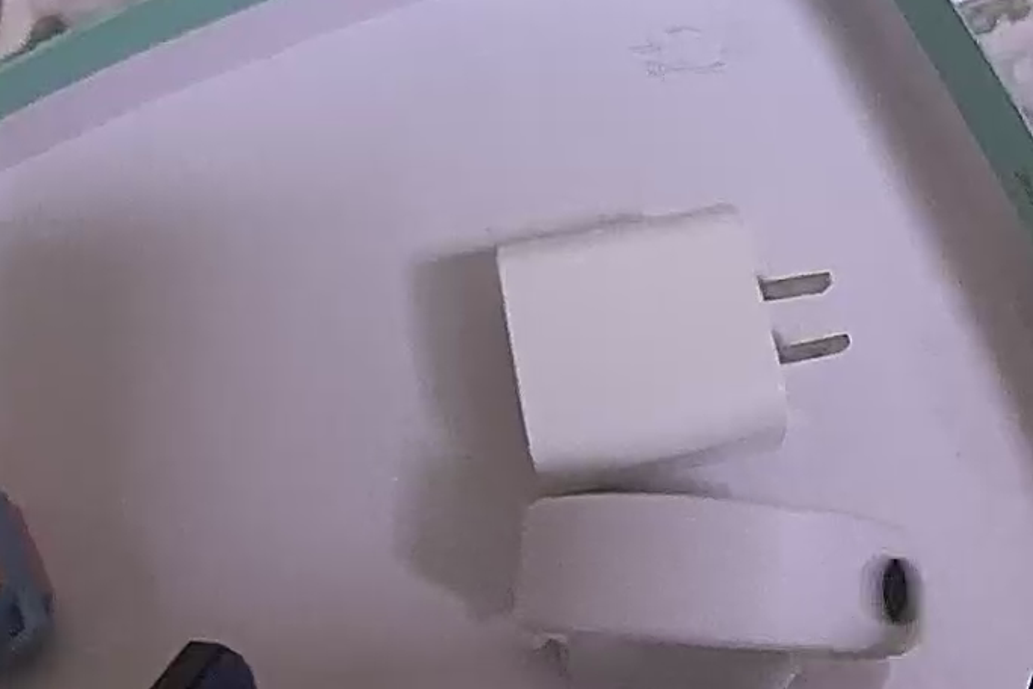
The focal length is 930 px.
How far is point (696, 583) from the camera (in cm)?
11.9
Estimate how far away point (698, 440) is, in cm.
14.7
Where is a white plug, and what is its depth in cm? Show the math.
Position in the image: (645, 346)
Opposite edges: (654, 219), (700, 453)
Apparent size = sqrt((700 - 654)^2 + (453 - 219)^2) = 238 px
Physical size: about 4.0 cm
Depth = focal length * physical size / apparent size = 930 * 4.0 / 238 = 15.6 cm
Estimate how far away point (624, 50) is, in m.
0.200
